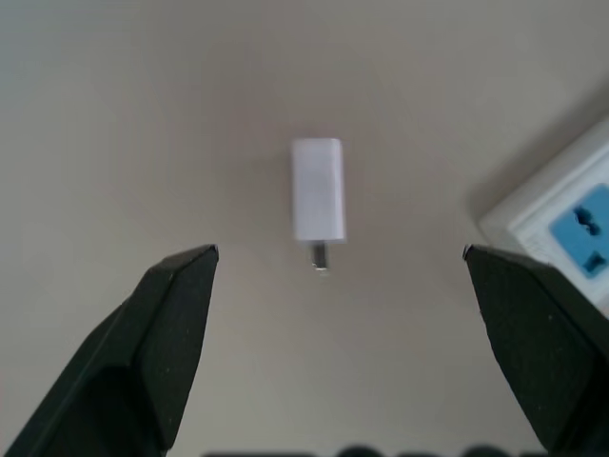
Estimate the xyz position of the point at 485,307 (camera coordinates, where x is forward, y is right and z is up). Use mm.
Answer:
(93, 45, -19)

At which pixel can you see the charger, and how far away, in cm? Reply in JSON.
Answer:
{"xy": [318, 189], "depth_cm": 17.8}

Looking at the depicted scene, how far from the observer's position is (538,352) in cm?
7.2

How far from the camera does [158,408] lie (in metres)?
0.065

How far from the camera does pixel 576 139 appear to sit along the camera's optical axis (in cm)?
20.8

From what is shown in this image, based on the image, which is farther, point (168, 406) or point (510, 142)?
point (510, 142)

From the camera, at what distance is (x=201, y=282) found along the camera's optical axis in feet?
0.293

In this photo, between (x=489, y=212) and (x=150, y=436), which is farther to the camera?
(x=489, y=212)

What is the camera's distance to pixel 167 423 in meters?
0.069

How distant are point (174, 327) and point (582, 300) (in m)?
0.076

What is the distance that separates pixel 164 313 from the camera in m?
0.067

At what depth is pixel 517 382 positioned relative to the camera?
7.9 cm

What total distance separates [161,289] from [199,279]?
0.018m

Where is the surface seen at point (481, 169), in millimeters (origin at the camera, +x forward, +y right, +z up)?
(209, 99, 33)

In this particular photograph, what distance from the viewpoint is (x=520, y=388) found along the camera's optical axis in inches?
3.06
